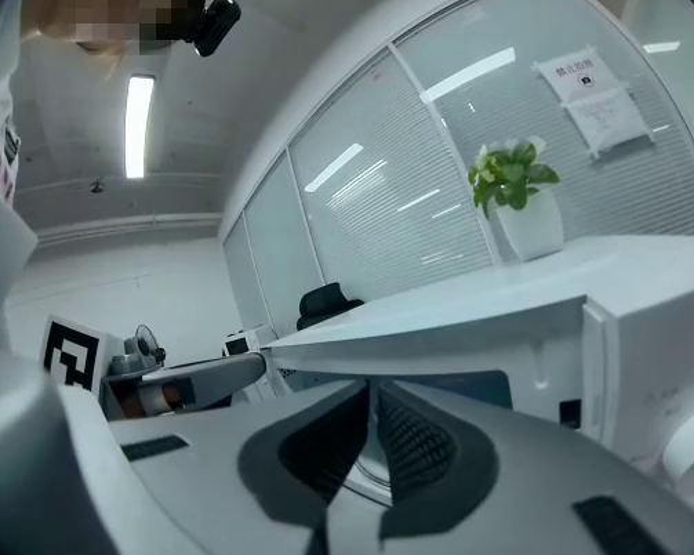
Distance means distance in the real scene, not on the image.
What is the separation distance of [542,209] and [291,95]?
81.11 inches

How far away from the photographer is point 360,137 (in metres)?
1.089

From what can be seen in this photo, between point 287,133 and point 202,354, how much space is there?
2.840 m

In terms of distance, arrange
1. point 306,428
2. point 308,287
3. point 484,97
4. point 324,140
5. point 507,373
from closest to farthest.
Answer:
point 306,428, point 507,373, point 484,97, point 324,140, point 308,287

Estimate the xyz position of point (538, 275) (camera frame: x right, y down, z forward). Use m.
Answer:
(0.136, -0.001, 0.112)

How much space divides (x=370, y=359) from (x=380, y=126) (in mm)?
1241

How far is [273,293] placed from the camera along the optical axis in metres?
2.031

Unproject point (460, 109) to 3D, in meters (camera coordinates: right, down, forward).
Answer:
(0.490, -0.774, 0.703)

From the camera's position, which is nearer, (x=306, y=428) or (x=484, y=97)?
(x=306, y=428)

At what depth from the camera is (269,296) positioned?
2.106 metres

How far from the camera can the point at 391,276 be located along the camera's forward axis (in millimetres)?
1098

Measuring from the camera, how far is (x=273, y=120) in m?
1.634

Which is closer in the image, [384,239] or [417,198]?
[417,198]

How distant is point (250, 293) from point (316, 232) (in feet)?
4.906

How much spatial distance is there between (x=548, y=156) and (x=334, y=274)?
1.304 m

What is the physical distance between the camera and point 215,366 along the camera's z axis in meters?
0.141

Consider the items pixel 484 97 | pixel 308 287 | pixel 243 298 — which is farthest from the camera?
pixel 243 298

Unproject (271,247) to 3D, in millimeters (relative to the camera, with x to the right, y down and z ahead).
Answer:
(-721, -277, 1940)

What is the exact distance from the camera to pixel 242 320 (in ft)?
9.487

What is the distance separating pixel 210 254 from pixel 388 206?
2.997 metres

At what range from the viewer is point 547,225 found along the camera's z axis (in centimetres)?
15.0

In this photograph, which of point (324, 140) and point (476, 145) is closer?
point (476, 145)

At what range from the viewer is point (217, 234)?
3.079m
